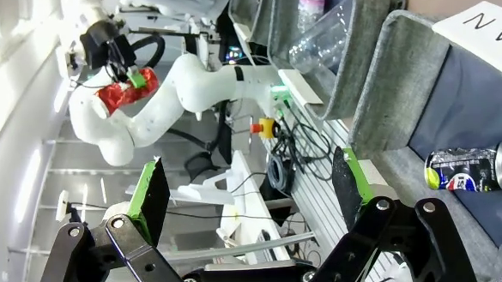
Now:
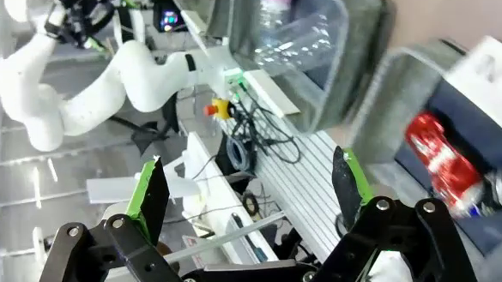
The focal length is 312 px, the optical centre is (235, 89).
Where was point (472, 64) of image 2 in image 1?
[460, 18]
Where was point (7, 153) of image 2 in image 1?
[59, 161]
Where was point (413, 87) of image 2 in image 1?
[420, 64]
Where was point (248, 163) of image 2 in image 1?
[285, 182]
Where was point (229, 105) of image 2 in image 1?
[274, 124]
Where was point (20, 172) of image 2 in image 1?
[69, 181]
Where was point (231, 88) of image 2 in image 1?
[276, 105]
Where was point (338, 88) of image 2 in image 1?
[352, 71]
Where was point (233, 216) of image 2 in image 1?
[263, 232]
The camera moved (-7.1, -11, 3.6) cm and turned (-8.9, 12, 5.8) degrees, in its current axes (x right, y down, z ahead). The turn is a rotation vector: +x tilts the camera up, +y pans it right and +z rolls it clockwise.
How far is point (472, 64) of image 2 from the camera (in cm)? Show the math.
Match in image 1: (460, 18)
Lens distortion: too large to triangulate
Estimated depth ≈ 24.4 cm
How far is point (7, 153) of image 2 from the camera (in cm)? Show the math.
Match in image 1: (59, 161)
Lens distortion: too large to triangulate
Estimated depth ≈ 296.4 cm
